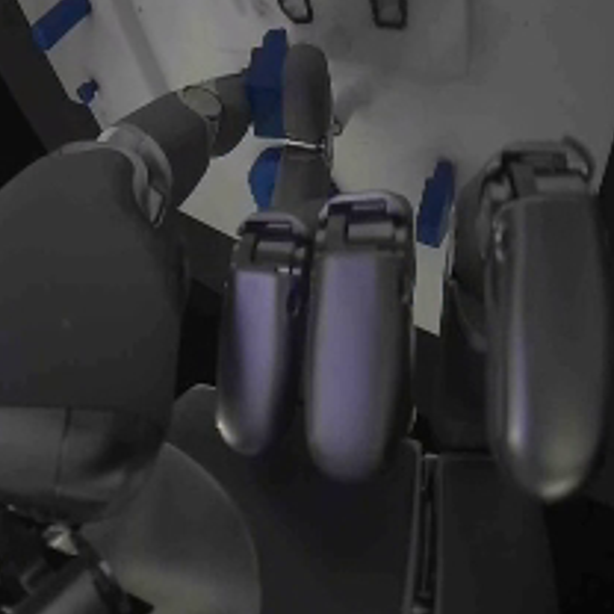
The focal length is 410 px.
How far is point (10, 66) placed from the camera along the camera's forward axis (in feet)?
1.283

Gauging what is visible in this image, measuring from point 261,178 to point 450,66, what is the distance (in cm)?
12.4

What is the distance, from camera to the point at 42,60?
0.315 metres

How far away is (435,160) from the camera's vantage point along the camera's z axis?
16.2cm

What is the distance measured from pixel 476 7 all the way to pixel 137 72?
194 millimetres

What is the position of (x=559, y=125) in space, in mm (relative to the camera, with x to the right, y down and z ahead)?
(90, -42, 120)

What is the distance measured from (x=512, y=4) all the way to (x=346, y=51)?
2.38 inches

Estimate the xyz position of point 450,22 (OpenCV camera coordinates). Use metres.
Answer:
(0.048, -0.066, 0.106)

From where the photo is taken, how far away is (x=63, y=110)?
1.230 ft

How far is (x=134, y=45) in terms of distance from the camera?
19.3cm

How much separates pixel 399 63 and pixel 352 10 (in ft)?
0.073

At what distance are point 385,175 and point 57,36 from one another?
7.51 inches

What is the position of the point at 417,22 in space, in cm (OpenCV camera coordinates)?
(3.9, -6.9, 11.1)

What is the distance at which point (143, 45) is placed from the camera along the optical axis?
19.6 cm

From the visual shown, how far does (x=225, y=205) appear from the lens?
29.5 centimetres

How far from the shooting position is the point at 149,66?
0.206m

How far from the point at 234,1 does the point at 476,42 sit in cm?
9.6

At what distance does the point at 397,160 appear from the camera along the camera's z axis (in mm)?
173
